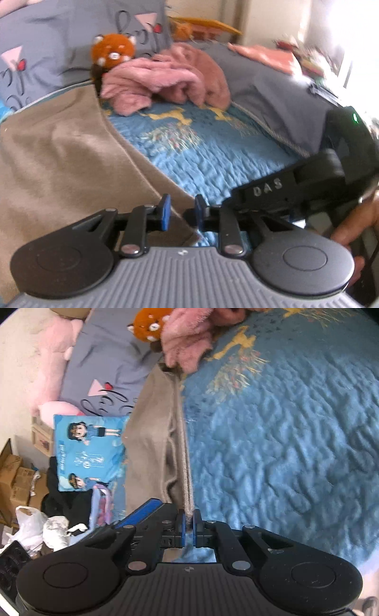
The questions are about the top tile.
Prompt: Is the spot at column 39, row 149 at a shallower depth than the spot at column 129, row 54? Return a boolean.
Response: True

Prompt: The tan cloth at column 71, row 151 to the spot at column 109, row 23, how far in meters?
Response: 0.599 metres.

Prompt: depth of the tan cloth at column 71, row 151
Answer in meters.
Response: 0.266 metres.

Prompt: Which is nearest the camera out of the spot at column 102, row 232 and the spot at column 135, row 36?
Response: The spot at column 102, row 232.

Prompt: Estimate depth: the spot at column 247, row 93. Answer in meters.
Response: 0.493 metres.

